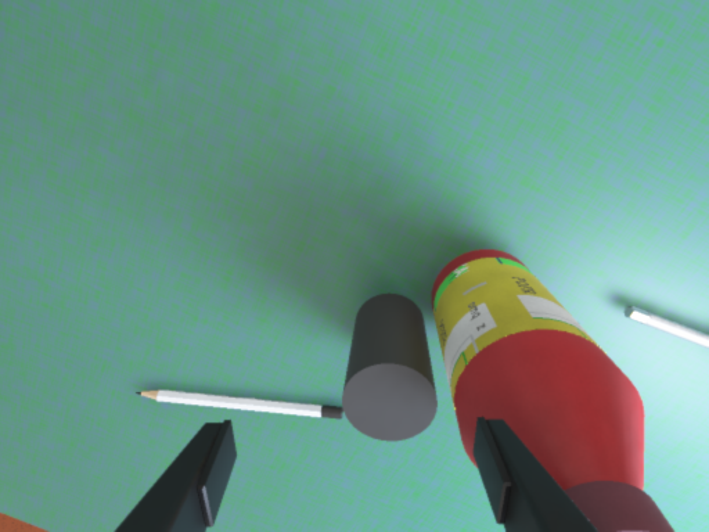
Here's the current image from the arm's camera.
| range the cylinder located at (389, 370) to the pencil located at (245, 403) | 14.4 cm |
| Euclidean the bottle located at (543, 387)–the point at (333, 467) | 22.2 cm |
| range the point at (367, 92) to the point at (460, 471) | 26.4 cm |
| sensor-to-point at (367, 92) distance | 20.4 cm |
